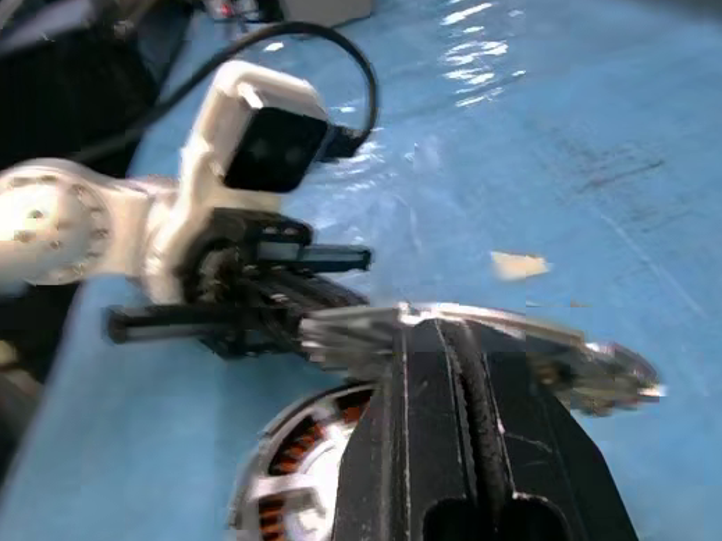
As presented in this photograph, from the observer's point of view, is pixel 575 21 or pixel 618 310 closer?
pixel 618 310

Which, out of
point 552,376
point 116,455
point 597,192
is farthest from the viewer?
point 597,192

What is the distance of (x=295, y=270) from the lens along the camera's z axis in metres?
0.236

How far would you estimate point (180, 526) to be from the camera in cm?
22.0

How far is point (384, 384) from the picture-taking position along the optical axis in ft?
0.253

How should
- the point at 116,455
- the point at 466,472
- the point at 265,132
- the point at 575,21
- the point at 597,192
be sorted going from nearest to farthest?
the point at 466,472 < the point at 265,132 < the point at 116,455 < the point at 597,192 < the point at 575,21

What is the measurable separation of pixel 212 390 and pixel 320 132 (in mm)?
138

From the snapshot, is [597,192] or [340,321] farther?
[597,192]

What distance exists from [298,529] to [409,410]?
0.123 m

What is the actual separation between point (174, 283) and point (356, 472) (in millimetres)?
187

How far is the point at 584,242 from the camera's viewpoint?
0.955 ft

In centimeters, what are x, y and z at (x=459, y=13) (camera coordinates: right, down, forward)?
(11.6, -30.2, 64.6)

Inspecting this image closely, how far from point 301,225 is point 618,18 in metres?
0.445

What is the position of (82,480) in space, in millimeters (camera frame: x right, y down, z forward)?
(-127, 96, 253)

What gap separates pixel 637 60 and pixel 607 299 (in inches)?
11.15

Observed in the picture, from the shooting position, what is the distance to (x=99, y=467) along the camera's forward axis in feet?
0.841

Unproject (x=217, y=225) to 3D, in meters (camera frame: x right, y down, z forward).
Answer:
(-0.058, -0.018, 0.226)

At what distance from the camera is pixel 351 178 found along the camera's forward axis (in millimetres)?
413

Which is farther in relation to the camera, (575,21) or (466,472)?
(575,21)

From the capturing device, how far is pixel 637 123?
369 millimetres

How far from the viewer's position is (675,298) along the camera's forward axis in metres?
0.246

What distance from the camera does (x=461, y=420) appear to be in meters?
0.068

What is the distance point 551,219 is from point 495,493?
0.276m
